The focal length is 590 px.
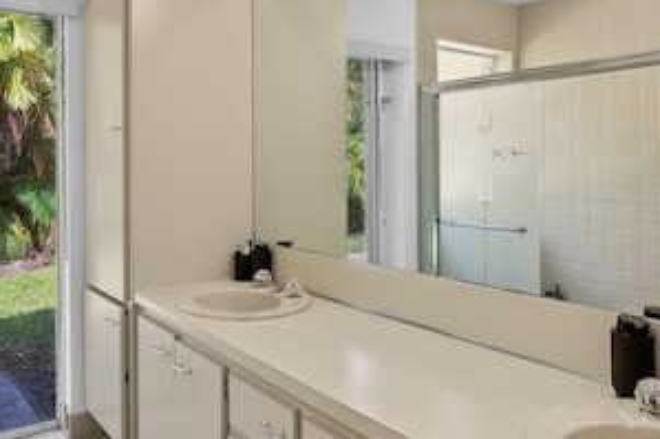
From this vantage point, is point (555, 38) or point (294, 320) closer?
point (555, 38)

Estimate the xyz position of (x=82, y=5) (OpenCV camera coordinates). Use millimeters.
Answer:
(-1184, -1021, 2603)

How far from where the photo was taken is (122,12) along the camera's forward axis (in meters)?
2.25

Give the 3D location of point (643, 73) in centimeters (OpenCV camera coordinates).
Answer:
(70, -34, 141)

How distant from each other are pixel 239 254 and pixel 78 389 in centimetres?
107

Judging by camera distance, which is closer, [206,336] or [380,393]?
[380,393]

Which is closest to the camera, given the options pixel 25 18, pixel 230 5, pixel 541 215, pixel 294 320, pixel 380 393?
pixel 380 393

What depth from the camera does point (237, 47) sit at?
2496 millimetres

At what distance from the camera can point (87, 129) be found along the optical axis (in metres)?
2.66

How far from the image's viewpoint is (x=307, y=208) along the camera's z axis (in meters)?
2.42

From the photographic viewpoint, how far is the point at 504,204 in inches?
67.9

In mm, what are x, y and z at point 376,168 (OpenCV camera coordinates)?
(152, -190, 2133)

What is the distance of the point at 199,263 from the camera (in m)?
2.48

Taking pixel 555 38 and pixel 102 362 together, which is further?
pixel 102 362

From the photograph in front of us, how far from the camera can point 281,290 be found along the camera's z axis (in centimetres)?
238

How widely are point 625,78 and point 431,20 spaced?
66 cm

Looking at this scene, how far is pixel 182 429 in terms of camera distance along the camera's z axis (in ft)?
6.44

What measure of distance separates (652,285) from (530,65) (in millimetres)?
618

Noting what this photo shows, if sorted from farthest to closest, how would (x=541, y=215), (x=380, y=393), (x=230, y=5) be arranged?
(x=230, y=5) → (x=541, y=215) → (x=380, y=393)

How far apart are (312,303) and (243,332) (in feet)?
1.45

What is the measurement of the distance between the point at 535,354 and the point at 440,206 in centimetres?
52

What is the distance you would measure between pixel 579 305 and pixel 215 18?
5.79ft

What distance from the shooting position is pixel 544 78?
1.59m
